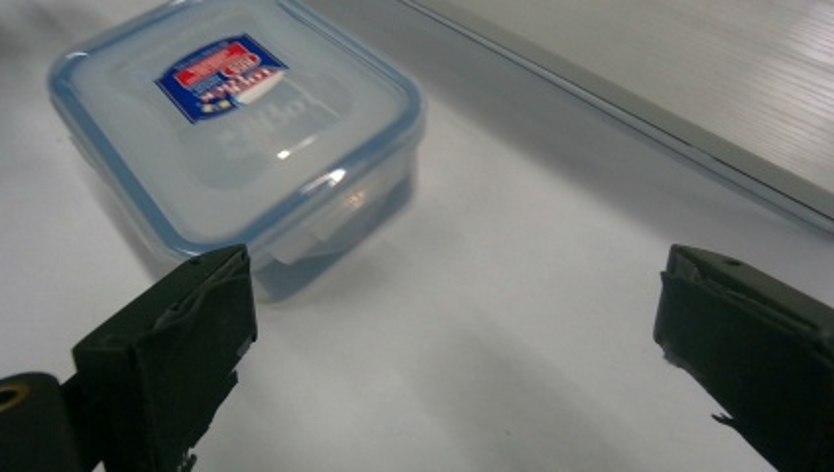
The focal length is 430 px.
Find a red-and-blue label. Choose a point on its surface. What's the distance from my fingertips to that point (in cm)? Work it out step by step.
Where the fingertips would meet: pixel (450, 260), depth ≈ 11.2 cm
Red-and-blue label: pixel (219, 75), depth ≈ 14.6 cm
Ahead = object depth - fingertip depth = 14.6 - 11.2 = 3.4 cm
Right of the fingertips ≈ -7.6 cm
Down from the fingertips ≈ -6.2 cm
Total distance = √(ahead² + right² + down²) = √(3.4² + (-7.6)² + (-6.2)²) = 10.4 cm
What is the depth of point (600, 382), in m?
0.138
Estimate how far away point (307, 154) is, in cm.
13.2
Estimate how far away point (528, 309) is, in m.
0.151
